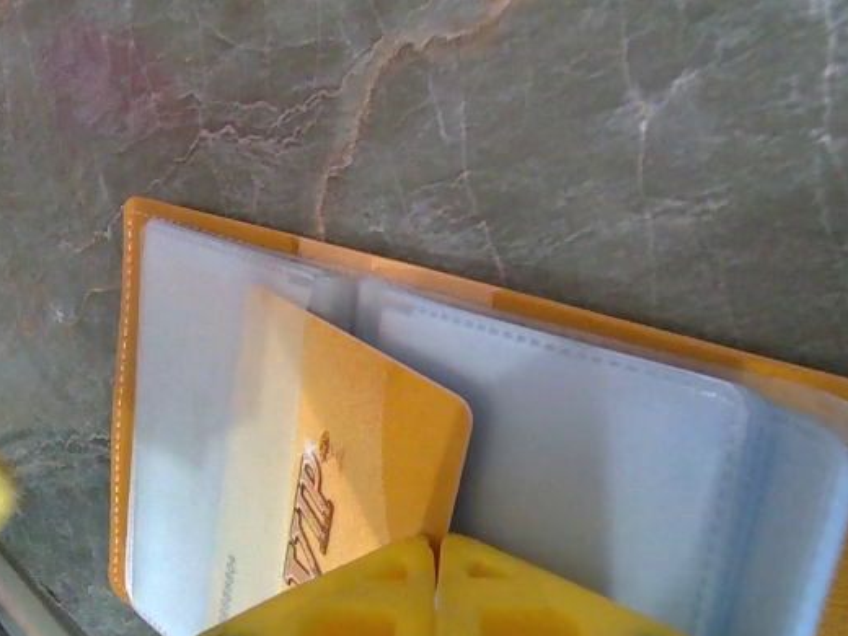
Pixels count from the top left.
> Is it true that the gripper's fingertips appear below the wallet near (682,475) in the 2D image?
yes
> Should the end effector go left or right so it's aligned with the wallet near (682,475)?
right
